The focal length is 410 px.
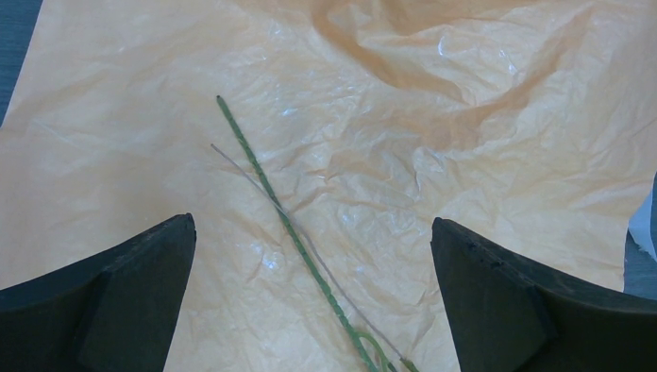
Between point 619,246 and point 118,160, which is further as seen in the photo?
point 619,246

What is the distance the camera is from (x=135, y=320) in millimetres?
101

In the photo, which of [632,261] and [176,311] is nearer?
[176,311]

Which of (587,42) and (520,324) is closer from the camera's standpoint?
(520,324)

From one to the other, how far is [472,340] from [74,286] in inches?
3.88

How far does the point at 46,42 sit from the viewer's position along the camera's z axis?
1.057 ft

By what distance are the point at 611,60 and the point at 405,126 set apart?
17.2 cm

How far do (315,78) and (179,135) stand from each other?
0.417 ft

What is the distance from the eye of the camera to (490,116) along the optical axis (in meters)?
0.341

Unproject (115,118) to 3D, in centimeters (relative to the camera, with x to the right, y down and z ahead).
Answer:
(-17.6, -5.6, 32.9)

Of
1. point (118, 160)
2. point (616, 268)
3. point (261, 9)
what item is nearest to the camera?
point (118, 160)

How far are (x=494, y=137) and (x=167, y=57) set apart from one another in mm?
283

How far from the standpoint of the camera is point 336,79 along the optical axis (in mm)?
362

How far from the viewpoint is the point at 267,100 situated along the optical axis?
0.353 metres

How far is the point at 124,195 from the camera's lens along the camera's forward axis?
323mm

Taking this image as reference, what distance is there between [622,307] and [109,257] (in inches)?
4.26

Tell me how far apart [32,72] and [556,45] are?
426mm

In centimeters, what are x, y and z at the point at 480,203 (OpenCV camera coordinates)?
(13.4, 1.5, 36.2)

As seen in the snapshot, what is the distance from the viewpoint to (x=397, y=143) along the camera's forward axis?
1.156 ft

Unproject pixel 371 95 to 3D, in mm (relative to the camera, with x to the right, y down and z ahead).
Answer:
(38, -81, 364)

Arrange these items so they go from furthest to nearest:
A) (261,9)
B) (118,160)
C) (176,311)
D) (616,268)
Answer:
1. (616,268)
2. (261,9)
3. (118,160)
4. (176,311)

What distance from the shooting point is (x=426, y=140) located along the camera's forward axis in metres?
0.347

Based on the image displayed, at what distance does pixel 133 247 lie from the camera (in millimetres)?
108
